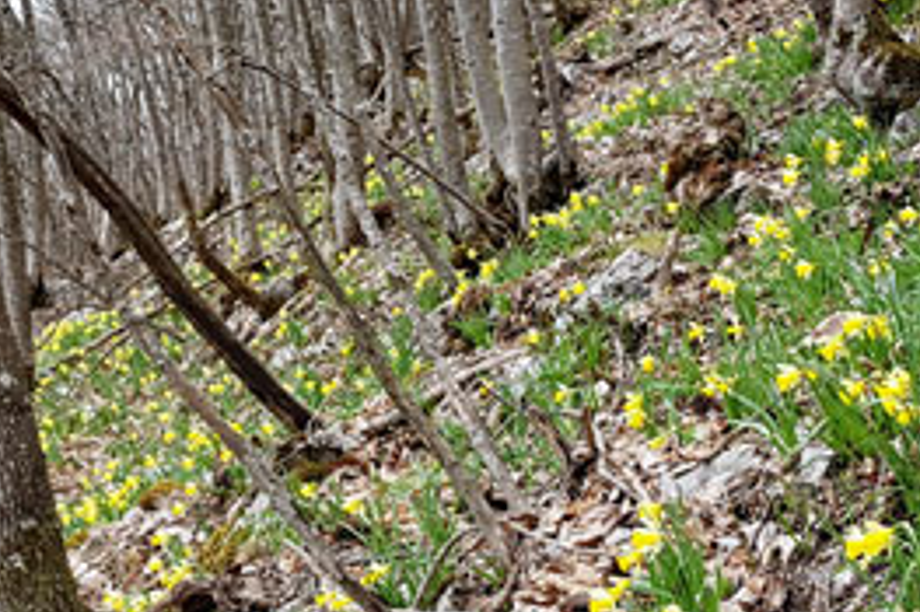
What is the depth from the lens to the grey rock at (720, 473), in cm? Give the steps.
Edge pixels: (669, 503), (763, 449)
Real span across the view ≈ 39.0 cm
Span in the image = √((763 − 669)² + (503 − 449)²) = 108 px
Focal length ≈ 1190 px
Depth = focal length × real span / span in the image = 1190 × 39.0 / 108 = 429.7 cm
